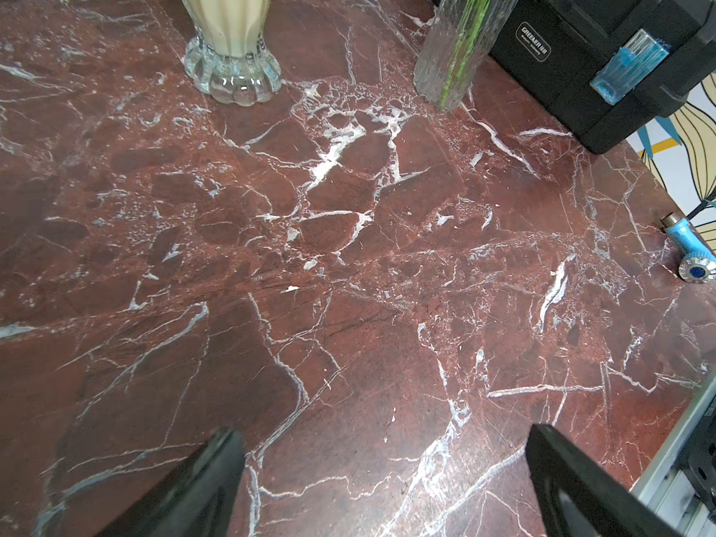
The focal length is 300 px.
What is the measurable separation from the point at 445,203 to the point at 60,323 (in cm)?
34.0

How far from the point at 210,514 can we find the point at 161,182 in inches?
10.28

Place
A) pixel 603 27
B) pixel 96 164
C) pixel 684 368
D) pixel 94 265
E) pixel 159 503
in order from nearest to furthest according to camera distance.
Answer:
pixel 159 503, pixel 94 265, pixel 96 164, pixel 684 368, pixel 603 27

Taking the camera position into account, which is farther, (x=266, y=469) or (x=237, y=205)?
(x=237, y=205)

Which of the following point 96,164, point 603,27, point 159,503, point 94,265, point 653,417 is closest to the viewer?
point 159,503

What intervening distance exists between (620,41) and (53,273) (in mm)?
628

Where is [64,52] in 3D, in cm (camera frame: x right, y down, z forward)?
(-26.4, -18.4, 29.8)

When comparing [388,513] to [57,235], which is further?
[57,235]

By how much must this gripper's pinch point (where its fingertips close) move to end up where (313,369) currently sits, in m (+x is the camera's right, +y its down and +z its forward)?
(-0.043, 0.025, 0.149)

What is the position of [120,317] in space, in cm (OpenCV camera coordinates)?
(-16.6, 3.2, 22.9)

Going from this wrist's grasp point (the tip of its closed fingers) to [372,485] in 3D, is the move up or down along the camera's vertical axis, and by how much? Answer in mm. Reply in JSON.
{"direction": "down", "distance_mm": 100}

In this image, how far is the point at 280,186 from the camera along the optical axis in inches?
11.75

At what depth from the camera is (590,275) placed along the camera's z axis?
35.6 centimetres

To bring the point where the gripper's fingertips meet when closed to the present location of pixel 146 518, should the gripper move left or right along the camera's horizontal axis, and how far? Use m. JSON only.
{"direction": "left", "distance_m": 0.051}

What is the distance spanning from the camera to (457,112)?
41.0cm

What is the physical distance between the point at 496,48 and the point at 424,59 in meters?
0.190

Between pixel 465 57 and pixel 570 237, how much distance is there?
25.0cm

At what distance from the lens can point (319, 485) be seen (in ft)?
0.709

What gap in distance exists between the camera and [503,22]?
1.029 feet

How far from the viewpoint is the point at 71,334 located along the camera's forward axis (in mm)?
219

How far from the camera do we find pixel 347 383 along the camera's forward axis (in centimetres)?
24.6

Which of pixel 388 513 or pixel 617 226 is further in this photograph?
pixel 617 226

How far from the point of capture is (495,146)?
1.323 ft

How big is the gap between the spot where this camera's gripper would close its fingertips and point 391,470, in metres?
0.165

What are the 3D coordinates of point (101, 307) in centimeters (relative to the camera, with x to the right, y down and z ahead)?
(-17.9, 2.5, 22.9)

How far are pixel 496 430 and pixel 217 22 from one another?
1.341ft

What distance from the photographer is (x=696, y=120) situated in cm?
46.4
